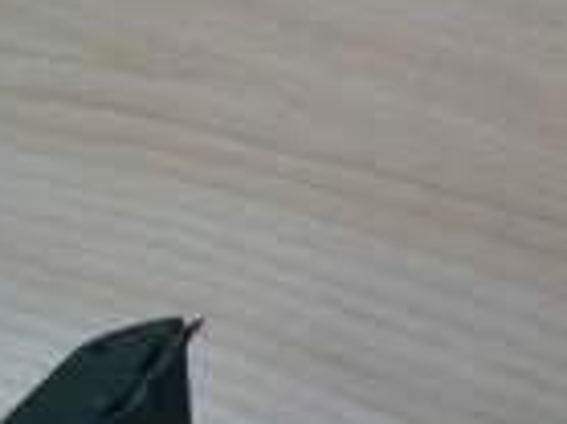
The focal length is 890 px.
Of the point at (124, 299) and the point at (144, 356), nearest the camera position is the point at (144, 356).
The point at (185, 303) has a depth from the camera of 0.177 m.
The camera is separated from the point at (112, 242) by 0.189 m.
The distance between the lens and the point at (18, 368) is 0.171 m.
Looking through the camera, the point at (348, 222) is about 0.185 m away.
The distance from the camera to the point at (238, 177) is 0.197 m.
A straight line from the point at (144, 356) to the point at (124, 299) would be 0.091 m long.
